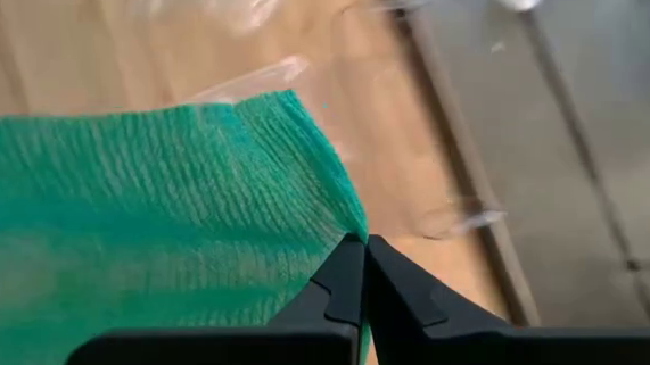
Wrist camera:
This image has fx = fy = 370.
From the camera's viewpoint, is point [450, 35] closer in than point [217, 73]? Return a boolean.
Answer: false
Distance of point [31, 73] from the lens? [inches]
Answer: The range from the camera to point [31, 73] is 14.3 inches.
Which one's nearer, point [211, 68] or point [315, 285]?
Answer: Point [211, 68] and point [315, 285] differ in depth, and the closer of them is point [315, 285].
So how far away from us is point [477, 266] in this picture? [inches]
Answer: The range from the camera to point [477, 266] is 19.1 inches.
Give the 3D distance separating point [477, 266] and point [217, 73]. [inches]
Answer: Point [477, 266] and point [217, 73] sit about 16.1 inches from each other.
